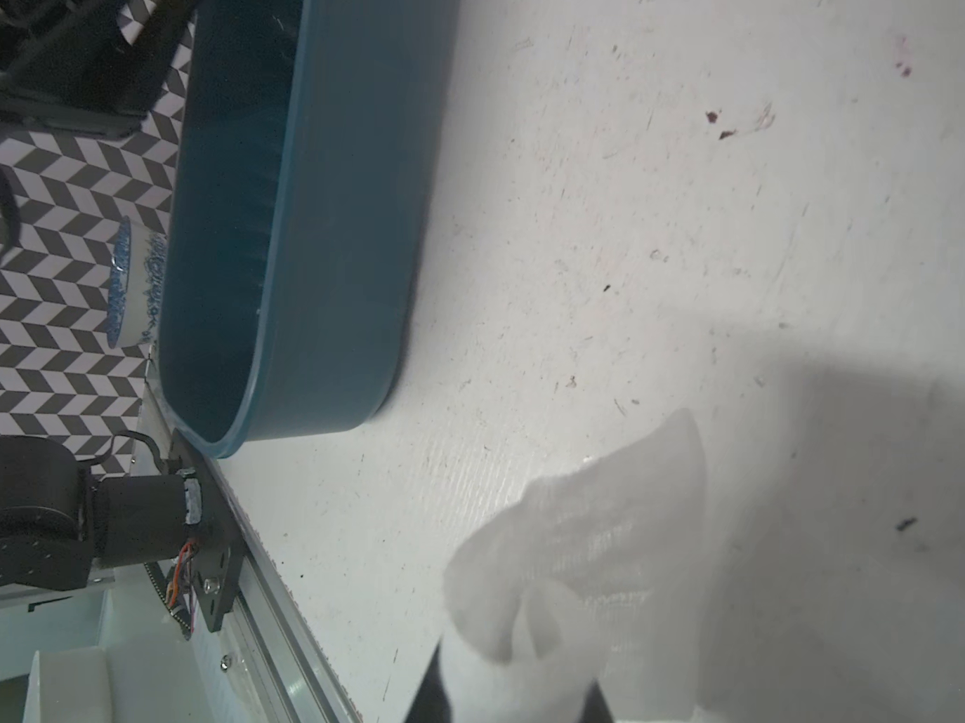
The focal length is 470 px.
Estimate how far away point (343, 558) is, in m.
0.224
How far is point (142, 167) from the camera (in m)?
0.514
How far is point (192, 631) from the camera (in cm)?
35.7
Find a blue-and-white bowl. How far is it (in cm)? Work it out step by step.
Location: (133, 283)
Edges: (129, 346), (142, 226)
Apparent span = sqrt((142 - 129)^2 + (346 - 226)^2) = 121 px
True span: about 10.3 cm
Depth = focal length * true span / apparent span = 470 * 10.3 / 121 = 40.0 cm
